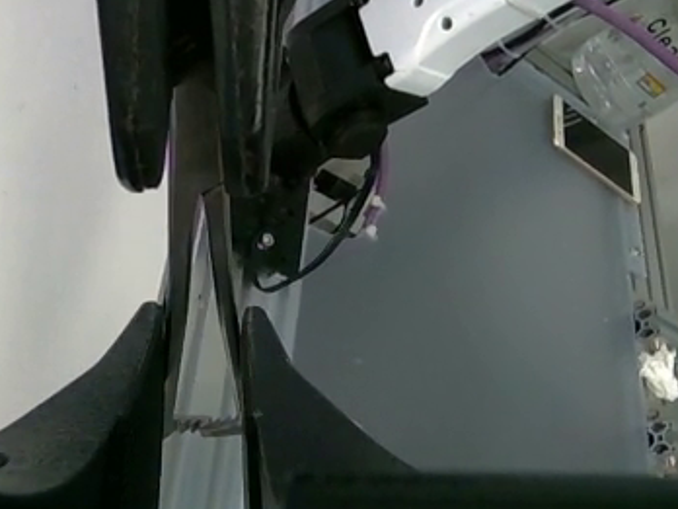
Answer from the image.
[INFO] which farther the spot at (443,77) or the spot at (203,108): the spot at (443,77)
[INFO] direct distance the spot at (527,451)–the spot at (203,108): 24.3 in
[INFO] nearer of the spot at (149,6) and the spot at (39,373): the spot at (149,6)
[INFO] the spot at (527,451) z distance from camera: 25.7 in
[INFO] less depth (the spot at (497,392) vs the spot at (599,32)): the spot at (497,392)
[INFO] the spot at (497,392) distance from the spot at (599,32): 19.0 in
